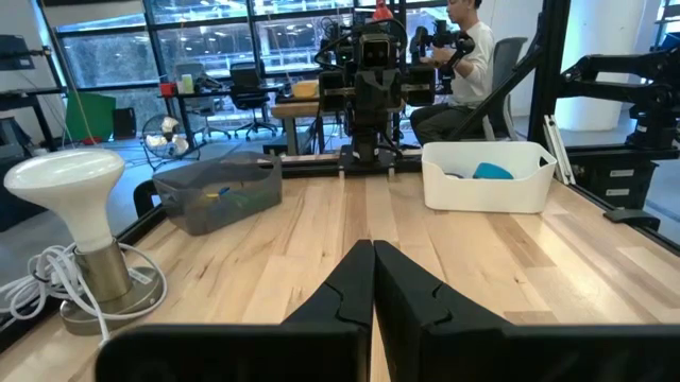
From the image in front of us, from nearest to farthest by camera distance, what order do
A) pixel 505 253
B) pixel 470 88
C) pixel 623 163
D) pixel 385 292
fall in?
pixel 385 292 < pixel 505 253 < pixel 623 163 < pixel 470 88

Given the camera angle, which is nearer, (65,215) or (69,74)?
(65,215)

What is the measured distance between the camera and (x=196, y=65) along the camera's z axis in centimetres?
451.6

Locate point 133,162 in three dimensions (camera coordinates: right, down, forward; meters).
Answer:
(-2.514, -0.380, 4.111)

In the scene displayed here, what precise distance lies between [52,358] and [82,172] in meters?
0.178

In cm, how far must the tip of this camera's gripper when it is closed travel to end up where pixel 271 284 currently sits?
32.3

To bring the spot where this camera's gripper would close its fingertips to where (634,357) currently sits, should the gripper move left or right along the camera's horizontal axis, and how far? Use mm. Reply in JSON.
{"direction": "right", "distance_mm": 21}

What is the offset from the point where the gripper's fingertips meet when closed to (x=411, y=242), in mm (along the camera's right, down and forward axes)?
(86, 47, 366)

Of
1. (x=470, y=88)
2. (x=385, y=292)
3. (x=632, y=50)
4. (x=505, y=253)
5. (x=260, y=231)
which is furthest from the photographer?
(x=632, y=50)

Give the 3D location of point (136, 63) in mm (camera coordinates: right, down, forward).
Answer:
(-2863, -1829, 4742)

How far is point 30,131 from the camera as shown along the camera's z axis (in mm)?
3779

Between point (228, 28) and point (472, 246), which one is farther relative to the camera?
point (228, 28)

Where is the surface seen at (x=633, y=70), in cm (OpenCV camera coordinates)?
(60.7, -25.9, 71.0)

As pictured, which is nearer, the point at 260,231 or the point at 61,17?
the point at 260,231

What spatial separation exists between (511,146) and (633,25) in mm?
4285

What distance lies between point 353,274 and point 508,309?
1.060 feet

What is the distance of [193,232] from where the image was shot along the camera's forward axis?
53.6cm

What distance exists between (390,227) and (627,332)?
489mm

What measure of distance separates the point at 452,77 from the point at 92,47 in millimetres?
5094

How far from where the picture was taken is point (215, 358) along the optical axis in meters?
0.036

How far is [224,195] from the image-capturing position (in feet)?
1.813

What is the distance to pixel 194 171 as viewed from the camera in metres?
0.644

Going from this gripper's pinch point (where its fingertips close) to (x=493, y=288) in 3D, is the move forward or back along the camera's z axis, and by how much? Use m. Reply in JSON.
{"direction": "forward", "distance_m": 0.262}

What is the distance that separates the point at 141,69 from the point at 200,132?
125.5 centimetres

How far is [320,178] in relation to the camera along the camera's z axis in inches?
29.57

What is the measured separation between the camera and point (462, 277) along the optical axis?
1.292 feet

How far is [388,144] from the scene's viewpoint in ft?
2.555
